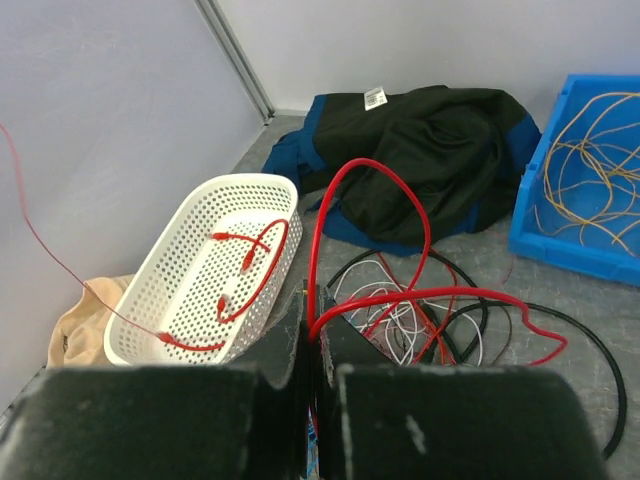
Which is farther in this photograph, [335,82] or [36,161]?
[335,82]

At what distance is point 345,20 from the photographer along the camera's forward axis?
2.181 feet

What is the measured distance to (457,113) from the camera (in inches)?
19.90

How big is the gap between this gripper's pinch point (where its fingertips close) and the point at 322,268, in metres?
0.466

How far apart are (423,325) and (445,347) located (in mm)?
38

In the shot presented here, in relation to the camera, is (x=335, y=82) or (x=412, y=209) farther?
(x=335, y=82)

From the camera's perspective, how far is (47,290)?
27.07 inches

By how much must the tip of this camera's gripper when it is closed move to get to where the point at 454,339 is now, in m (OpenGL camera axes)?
(0.169, -0.100, -0.329)

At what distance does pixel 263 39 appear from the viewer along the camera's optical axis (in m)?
0.801

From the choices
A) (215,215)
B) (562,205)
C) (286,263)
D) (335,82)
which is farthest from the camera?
(335,82)

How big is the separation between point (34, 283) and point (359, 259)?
1.835 feet

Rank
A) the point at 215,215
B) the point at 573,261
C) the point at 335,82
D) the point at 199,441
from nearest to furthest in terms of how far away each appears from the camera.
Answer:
1. the point at 199,441
2. the point at 573,261
3. the point at 215,215
4. the point at 335,82

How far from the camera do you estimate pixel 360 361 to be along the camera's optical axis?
7.9 cm

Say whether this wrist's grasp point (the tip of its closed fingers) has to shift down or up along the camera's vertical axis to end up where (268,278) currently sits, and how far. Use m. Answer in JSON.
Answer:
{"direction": "down", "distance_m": 0.031}

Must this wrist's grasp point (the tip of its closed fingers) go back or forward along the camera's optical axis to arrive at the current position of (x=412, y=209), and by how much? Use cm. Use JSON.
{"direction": "forward", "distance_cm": 34.1}

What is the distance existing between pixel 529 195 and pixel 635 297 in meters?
0.163

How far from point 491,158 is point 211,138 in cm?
62.1

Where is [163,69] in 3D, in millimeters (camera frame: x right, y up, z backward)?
(-302, 335, -757)

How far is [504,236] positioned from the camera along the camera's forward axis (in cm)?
53.3

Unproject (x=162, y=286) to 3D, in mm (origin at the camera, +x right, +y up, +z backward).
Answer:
(-266, -78, -667)

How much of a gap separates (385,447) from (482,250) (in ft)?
1.800

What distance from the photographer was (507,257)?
0.514 m

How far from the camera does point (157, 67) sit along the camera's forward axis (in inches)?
29.42

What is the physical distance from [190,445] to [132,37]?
835 millimetres

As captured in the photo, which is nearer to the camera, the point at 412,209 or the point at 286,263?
the point at 412,209

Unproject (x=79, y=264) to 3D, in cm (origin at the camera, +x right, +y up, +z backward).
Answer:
(-44.4, -4.4, -72.0)

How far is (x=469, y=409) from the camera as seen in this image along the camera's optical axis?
0.106ft
